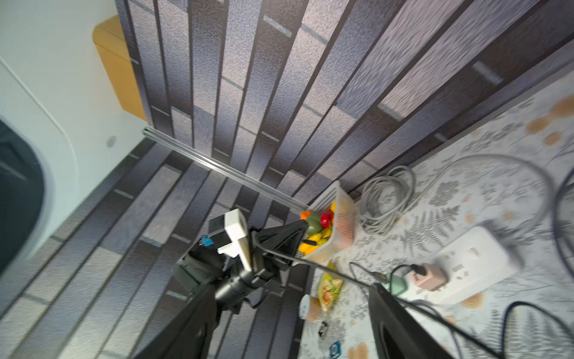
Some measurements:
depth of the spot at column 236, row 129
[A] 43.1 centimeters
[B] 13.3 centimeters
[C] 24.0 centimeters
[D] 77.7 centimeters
[D] 77.7 centimeters

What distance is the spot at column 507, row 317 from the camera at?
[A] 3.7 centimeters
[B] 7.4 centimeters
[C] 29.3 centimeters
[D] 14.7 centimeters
[C] 29.3 centimeters

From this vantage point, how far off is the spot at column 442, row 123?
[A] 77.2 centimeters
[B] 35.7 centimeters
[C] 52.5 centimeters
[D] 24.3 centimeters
[C] 52.5 centimeters

